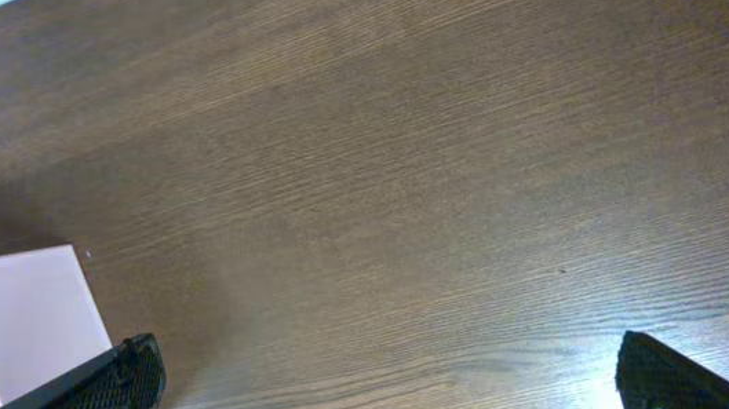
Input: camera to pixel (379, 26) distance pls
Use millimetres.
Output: Along the camera's viewing axis, pixel (379, 26) is 351 millimetres out.
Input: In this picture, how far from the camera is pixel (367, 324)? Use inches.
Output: The depth of pixel (367, 324) is 14.3 inches.
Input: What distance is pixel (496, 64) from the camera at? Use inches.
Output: The range from the camera to pixel (496, 64) is 13.3 inches.
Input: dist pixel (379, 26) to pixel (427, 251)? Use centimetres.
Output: From pixel (379, 26) to pixel (427, 251) it is 18.2 centimetres.
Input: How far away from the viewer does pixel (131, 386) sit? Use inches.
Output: Pixel (131, 386) sits 3.4 inches from the camera.
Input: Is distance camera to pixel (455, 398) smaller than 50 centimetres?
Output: yes
